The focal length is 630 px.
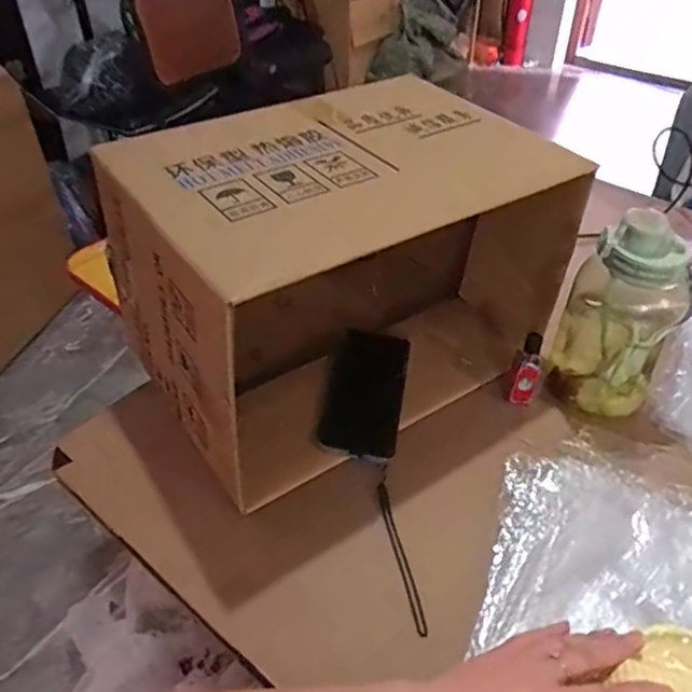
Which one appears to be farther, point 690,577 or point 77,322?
point 77,322

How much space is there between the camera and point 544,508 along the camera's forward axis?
22.34 inches

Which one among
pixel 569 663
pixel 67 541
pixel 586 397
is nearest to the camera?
pixel 569 663

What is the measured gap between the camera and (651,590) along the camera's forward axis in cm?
52.5

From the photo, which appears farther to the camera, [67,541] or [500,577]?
[67,541]

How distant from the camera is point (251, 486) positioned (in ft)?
1.932

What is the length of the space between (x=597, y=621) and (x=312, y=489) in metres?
0.267

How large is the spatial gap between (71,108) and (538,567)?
2.187 meters

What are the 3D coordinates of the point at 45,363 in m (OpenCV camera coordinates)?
(-0.838, 0.050, 1.754)

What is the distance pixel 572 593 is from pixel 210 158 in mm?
485

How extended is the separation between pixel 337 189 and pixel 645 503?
399 mm

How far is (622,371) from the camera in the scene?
0.630 metres

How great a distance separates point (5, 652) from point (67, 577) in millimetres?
158

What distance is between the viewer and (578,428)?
2.220 ft

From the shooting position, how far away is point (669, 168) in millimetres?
1389

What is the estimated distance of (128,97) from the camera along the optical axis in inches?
72.74

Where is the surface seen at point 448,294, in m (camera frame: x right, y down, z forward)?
(0.125, -0.062, 0.765)

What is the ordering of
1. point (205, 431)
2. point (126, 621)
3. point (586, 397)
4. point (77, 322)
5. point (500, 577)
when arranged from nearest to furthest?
1. point (500, 577)
2. point (205, 431)
3. point (586, 397)
4. point (126, 621)
5. point (77, 322)

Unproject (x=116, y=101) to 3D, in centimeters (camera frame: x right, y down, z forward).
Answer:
(-66.5, -70.9, 182.6)

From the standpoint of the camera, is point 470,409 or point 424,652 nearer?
point 424,652

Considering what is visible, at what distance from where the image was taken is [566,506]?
0.570 metres

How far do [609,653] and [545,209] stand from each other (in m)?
0.403

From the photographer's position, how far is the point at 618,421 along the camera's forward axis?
674 millimetres
